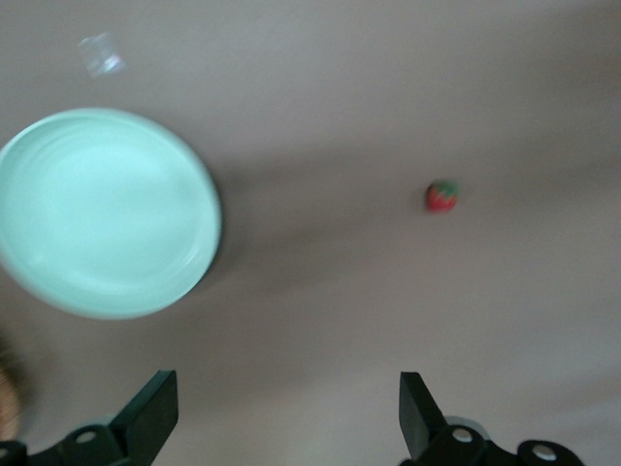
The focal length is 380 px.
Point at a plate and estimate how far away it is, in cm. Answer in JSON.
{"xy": [102, 209], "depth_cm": 36.3}
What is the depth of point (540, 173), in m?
0.43
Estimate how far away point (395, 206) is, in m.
0.41
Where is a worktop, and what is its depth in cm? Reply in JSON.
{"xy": [388, 96], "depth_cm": 37.5}
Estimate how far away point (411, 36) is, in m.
0.36
